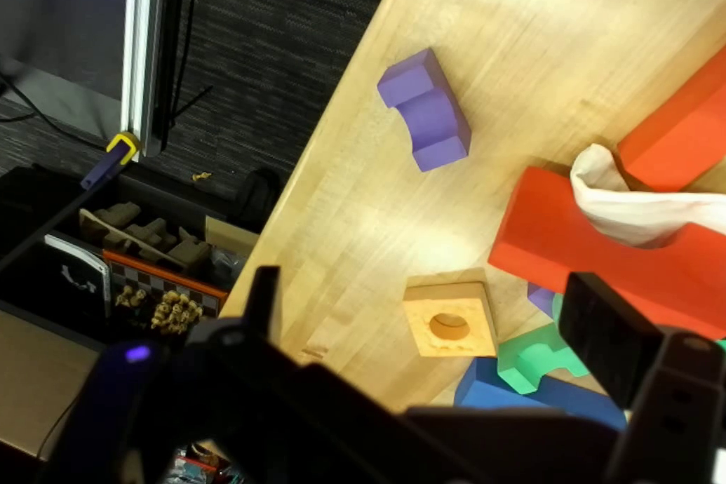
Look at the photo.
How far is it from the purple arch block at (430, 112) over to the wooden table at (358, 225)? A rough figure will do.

144 millimetres

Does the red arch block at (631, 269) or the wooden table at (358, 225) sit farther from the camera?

the wooden table

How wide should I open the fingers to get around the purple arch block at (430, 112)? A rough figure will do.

40 millimetres

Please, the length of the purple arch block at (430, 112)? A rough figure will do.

81 millimetres

